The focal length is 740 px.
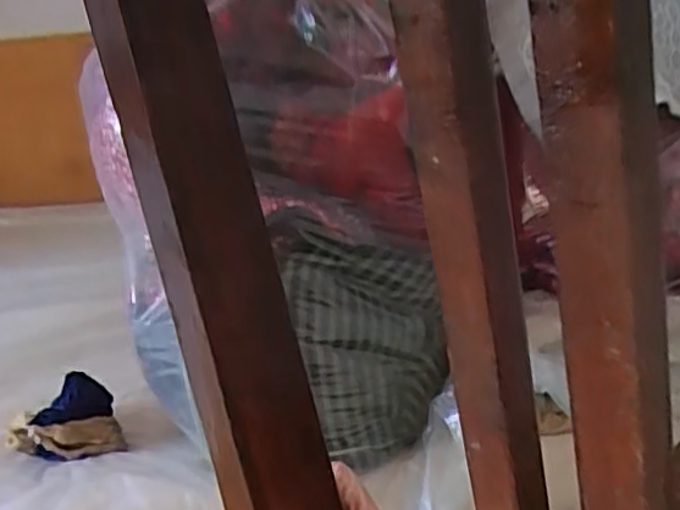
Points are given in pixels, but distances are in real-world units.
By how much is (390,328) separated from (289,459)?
1.253ft

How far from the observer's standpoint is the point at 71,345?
1.040 meters

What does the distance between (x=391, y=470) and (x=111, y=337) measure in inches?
20.43

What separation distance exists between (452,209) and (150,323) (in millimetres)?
639

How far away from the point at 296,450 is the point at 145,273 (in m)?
0.478

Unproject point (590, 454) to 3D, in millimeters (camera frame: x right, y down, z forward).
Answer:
(49, 39, 143)

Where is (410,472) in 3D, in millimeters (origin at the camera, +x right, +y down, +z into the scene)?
(62, 191, 651)

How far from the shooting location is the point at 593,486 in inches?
5.69

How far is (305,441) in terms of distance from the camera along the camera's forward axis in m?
0.304

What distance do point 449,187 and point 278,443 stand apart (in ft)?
0.610

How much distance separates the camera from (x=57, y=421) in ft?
2.468

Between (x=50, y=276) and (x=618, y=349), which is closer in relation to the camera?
(x=618, y=349)

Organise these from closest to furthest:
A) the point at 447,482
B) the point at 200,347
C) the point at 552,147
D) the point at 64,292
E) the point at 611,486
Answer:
the point at 552,147
the point at 611,486
the point at 200,347
the point at 447,482
the point at 64,292

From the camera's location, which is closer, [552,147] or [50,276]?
[552,147]

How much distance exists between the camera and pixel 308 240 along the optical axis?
2.156ft

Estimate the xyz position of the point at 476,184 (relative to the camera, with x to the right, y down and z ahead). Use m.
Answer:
(0.026, -0.013, 0.140)

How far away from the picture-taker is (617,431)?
134 millimetres

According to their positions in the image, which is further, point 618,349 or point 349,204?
point 349,204

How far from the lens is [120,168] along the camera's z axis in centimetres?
69.3

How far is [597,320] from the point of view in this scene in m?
0.126

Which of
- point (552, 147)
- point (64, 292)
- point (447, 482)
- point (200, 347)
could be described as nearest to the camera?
point (552, 147)

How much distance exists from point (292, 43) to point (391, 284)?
23.4cm

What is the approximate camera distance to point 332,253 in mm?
664
